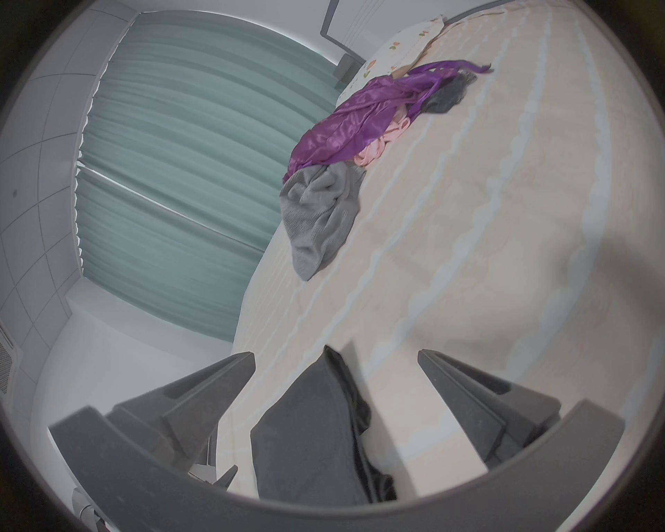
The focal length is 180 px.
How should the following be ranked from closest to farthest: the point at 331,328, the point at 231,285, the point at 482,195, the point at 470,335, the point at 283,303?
the point at 470,335 < the point at 482,195 < the point at 331,328 < the point at 283,303 < the point at 231,285

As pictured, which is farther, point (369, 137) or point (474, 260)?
point (369, 137)

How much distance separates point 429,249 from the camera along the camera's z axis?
14.3 centimetres

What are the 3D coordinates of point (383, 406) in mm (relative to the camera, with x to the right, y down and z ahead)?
(41, 112, 118)

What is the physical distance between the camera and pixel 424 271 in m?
0.140

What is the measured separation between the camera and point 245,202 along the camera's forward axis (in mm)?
1371

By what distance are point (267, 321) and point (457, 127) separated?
1.880 feet

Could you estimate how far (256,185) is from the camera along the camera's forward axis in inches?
51.79

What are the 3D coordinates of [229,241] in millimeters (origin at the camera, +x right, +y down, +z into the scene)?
(-958, -230, 1524)

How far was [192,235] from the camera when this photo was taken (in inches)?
55.31

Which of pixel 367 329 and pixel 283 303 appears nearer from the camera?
pixel 367 329

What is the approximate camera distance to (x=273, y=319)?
0.443m

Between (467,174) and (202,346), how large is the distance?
2882mm

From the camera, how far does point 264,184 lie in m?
1.326

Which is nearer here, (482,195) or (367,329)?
(482,195)

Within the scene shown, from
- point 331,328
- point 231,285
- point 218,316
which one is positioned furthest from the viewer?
point 218,316

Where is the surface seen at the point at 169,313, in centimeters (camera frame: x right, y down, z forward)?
(-210.9, 61.0, 179.4)

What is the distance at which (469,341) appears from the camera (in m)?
0.090

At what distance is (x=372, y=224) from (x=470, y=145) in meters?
0.147

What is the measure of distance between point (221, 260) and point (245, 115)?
51.19 inches

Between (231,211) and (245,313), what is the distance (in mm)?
927

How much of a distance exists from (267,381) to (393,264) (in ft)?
1.157

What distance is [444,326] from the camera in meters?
0.108
